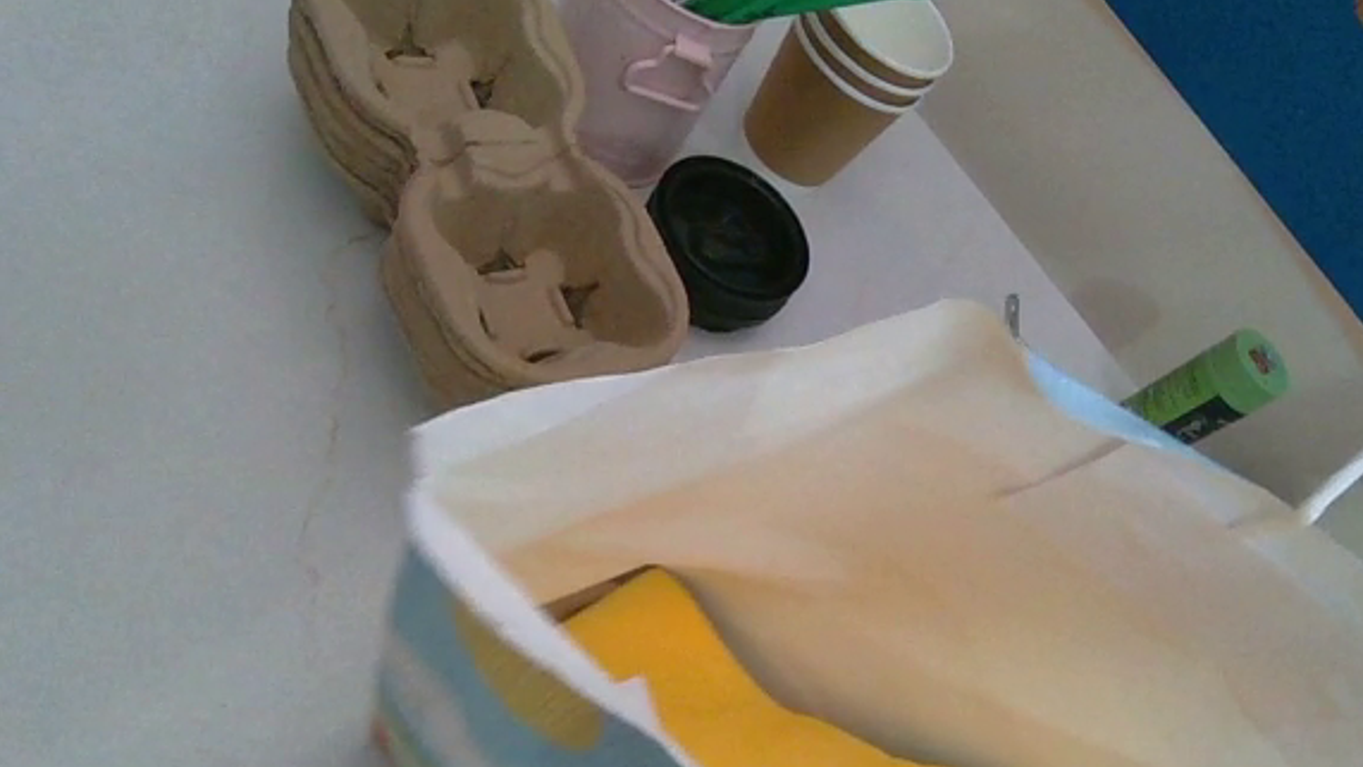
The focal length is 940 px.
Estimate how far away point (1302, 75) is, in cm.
60.8
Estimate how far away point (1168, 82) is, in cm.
65.6
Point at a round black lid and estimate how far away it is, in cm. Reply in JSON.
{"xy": [731, 242], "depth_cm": 50.7}
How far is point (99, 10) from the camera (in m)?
0.402
